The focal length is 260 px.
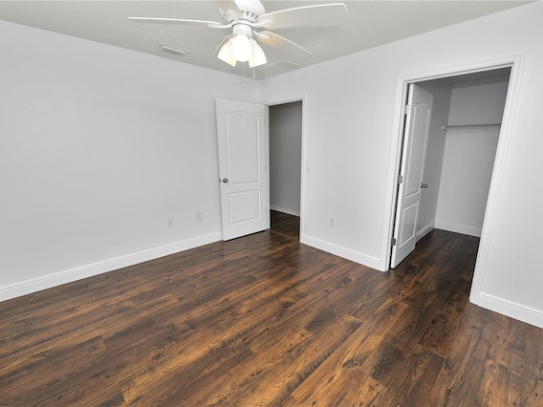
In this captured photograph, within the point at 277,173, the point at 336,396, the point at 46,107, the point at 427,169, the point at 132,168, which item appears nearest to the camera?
the point at 336,396

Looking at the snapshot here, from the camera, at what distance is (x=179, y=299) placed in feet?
8.33

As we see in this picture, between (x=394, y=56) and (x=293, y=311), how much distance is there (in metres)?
2.66

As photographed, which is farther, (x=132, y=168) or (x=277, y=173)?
(x=277, y=173)

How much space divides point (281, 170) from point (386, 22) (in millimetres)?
3754

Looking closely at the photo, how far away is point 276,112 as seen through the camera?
549 cm

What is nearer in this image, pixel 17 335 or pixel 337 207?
pixel 17 335

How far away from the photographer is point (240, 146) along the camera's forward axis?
392 centimetres

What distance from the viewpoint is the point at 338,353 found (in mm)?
1842

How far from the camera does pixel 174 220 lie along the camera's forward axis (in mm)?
3550

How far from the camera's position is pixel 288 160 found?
18.2 ft

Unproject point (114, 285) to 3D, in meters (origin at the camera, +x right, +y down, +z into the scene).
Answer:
(-1.65, 0.86, 2.82)

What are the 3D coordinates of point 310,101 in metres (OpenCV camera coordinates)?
(0.51, -1.33, 3.37)

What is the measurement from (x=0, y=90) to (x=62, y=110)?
41 cm

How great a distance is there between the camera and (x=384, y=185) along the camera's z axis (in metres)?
2.84

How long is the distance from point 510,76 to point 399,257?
201 centimetres

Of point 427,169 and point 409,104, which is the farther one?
point 427,169

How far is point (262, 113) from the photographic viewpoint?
4.07 m

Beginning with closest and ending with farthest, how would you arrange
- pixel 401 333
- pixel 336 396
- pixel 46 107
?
pixel 336 396, pixel 401 333, pixel 46 107

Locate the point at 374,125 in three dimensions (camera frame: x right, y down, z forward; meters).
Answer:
(1.14, -0.86, 2.81)

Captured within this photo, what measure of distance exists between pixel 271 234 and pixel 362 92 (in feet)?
8.24

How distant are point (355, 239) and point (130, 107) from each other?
10.0 ft

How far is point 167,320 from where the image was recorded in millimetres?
2244
